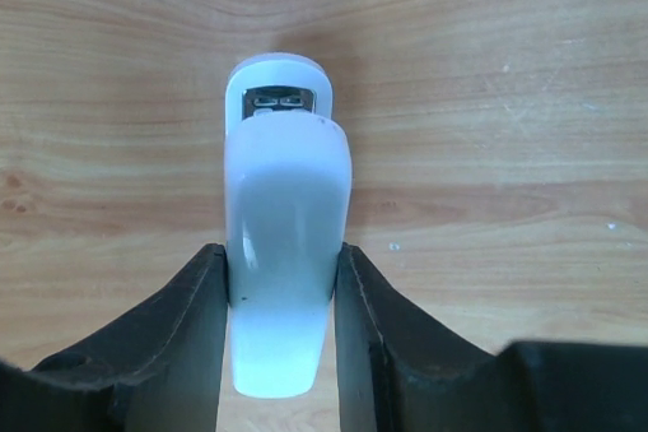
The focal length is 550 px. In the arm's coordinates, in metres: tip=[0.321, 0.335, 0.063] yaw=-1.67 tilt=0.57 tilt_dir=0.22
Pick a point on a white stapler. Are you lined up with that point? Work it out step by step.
White stapler: at (284, 212)
Spot straight below the gripper: (256, 261)
Offset right in the image ≈ 0.012 m
Offset up in the image ≈ 0.023 m
Image right, in the arm's axes = (cos(yaw), sin(yaw)) = (cos(-1.67), sin(-1.67)) = (-0.099, -0.995)
Image up, in the arm's axes = (-sin(yaw), cos(yaw)) = (0.995, -0.099)
Move = offset right × image right + offset up × image up = 0.012 × (-0.099, -0.995) + 0.023 × (0.995, -0.099) = (0.022, -0.014) m
Goal = tip + move = (0.321, 0.335) + (0.022, -0.014) = (0.343, 0.321) m
Distance to move = √(0.022² + (-0.014)²) = 0.026 m
Lined up (within 0.02 m)? 0.026 ≥ 0.02, so no
